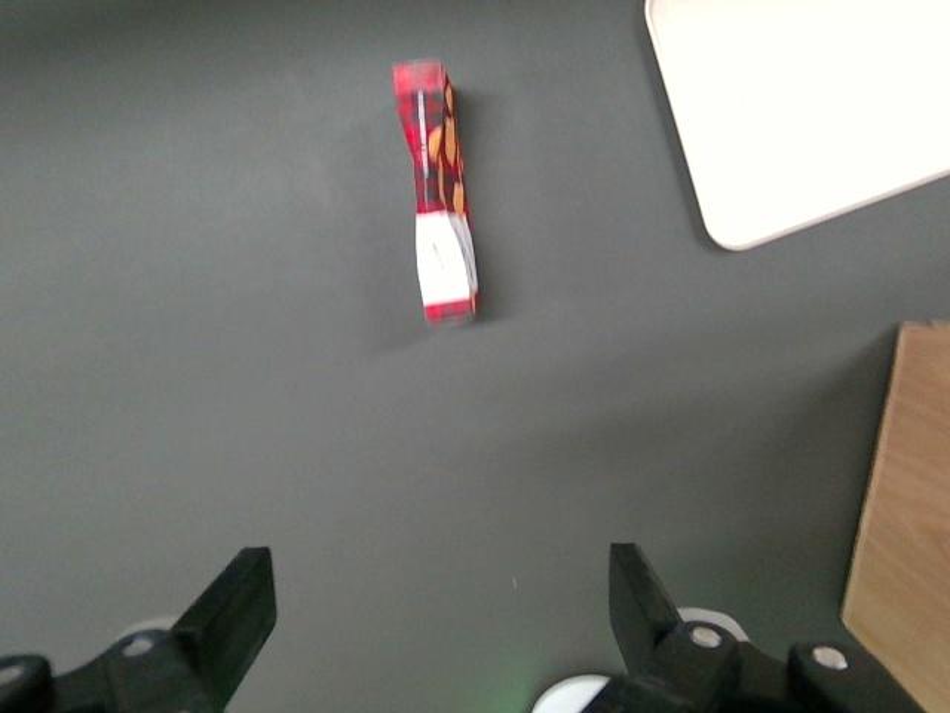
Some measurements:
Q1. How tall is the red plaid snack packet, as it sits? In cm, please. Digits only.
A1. 10.0

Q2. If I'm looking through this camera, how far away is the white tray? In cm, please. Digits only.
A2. 54.9

